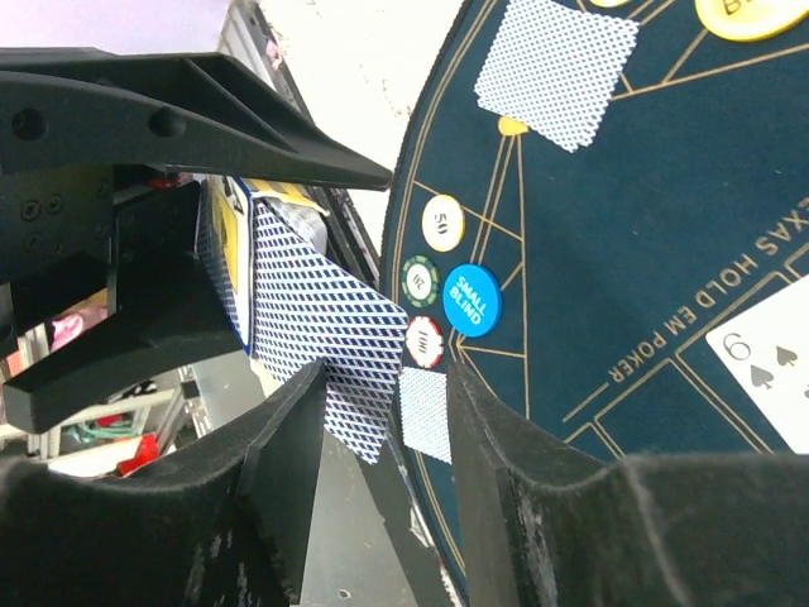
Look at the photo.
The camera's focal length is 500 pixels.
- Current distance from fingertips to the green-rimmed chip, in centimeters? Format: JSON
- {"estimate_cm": 24}
